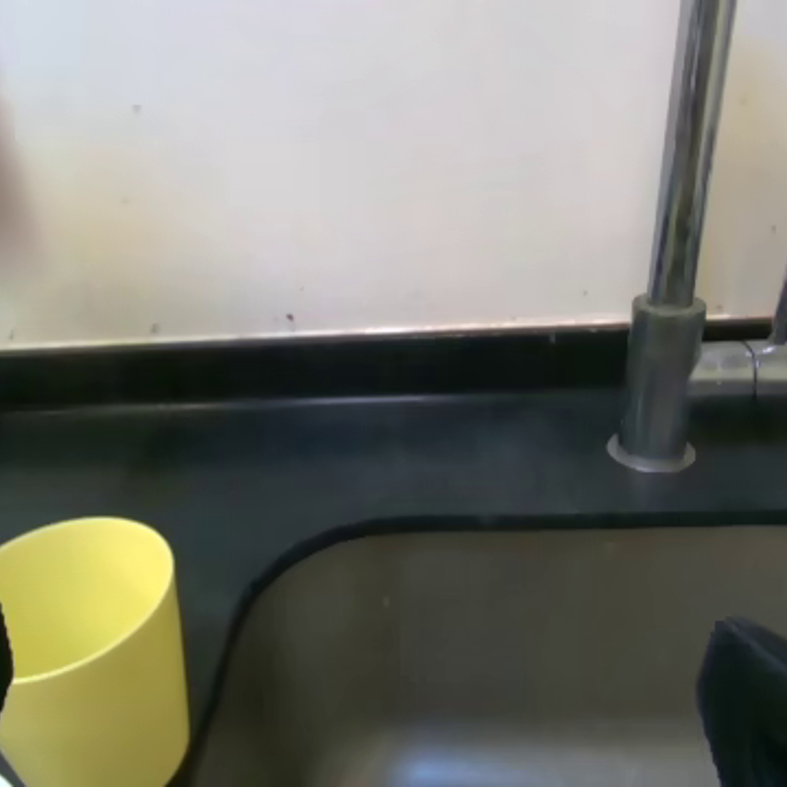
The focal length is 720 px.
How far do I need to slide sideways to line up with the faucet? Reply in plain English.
Approximately 15.6 cm to the right.
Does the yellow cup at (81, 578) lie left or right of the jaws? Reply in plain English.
Confirmed: left.
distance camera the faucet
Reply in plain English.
36.3 cm, roughly.
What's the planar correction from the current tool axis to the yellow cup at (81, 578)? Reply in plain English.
Move the gripper 10.3 cm to the left and 10.4 cm down.
